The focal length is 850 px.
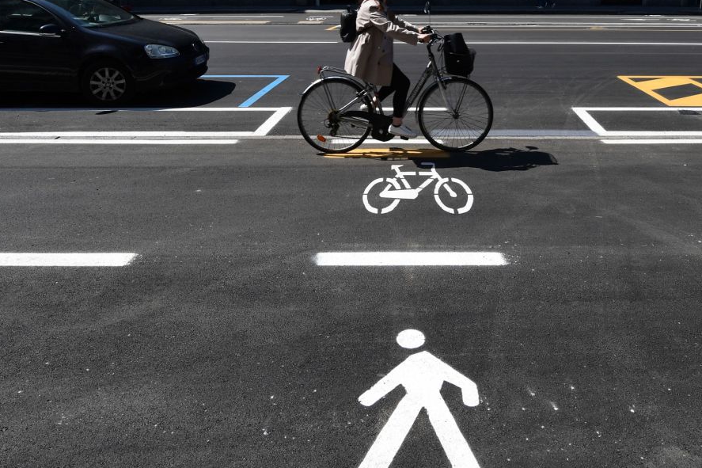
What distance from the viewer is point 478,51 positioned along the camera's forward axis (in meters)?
17.7

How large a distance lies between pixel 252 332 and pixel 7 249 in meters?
2.40

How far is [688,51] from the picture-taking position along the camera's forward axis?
57.1 feet

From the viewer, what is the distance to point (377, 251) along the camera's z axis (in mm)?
5882

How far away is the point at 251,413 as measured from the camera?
12.5 feet

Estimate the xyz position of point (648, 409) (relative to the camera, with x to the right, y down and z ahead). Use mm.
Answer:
(1329, 784, 3771)

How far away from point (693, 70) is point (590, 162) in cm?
742

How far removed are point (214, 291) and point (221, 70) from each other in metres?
10.3

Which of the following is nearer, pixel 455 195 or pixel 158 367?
pixel 158 367

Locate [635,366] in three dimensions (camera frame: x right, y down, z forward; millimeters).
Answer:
(1409, 654, 4176)

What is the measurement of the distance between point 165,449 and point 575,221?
4011 mm

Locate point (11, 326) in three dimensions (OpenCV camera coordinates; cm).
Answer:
(-188, 51, 476)

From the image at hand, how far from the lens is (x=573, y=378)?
160 inches

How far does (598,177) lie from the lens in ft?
25.6

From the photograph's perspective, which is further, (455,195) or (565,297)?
(455,195)

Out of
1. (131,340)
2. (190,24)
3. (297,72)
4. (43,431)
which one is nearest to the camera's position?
(43,431)

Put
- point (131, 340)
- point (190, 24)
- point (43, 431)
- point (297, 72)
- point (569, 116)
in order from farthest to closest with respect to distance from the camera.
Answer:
point (190, 24), point (297, 72), point (569, 116), point (131, 340), point (43, 431)

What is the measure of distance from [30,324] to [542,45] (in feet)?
52.7

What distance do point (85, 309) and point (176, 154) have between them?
13.6 feet

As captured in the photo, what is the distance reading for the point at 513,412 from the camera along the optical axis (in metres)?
3.78

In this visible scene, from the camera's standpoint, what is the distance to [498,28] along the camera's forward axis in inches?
950

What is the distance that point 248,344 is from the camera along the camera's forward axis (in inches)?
177

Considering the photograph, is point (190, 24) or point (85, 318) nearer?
point (85, 318)
